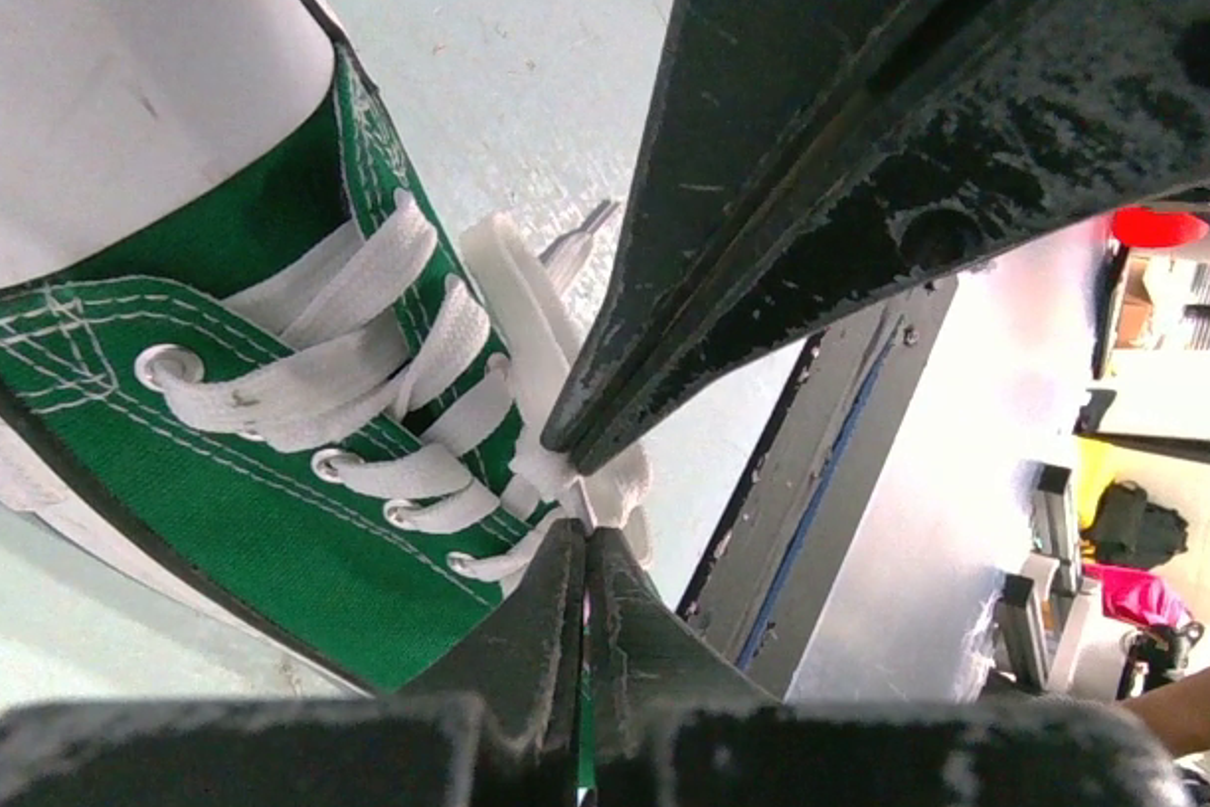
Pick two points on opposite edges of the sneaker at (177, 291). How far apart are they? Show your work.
Physical size ≈ 9.3 cm
Opposite edges: (14, 507), (355, 58)
Size in the image = √((355 - 14)² + (507 - 58)²) = 564 px
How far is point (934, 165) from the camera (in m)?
0.080
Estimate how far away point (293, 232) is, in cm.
13.7
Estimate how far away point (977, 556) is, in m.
0.694
